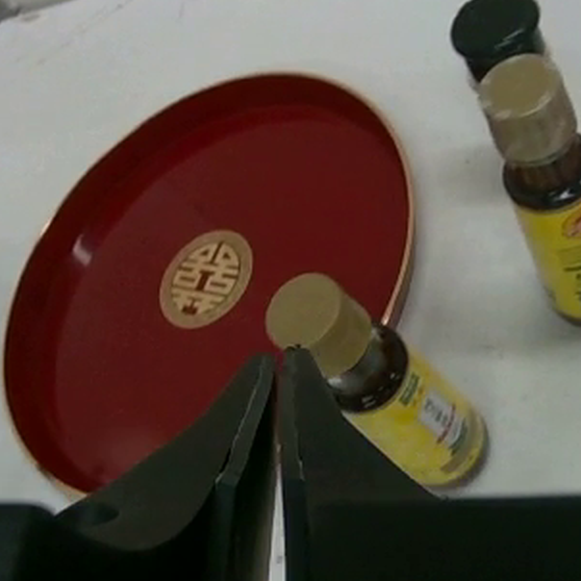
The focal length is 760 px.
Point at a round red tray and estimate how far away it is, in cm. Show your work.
Pixel: (270, 177)
Endpoints: (4, 370), (399, 145)
Size in the image = √((399 - 4)² + (370 - 145)²) = 455 px
Actual size ≈ 29.9 cm
Depth = focal length × actual size / size in the image = 760 × 29.9 / 455 = 49.9 cm
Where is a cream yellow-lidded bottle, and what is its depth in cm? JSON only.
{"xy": [393, 397], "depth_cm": 27.5}
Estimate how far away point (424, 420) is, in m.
0.293
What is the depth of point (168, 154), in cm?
57.1
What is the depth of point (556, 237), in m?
0.295
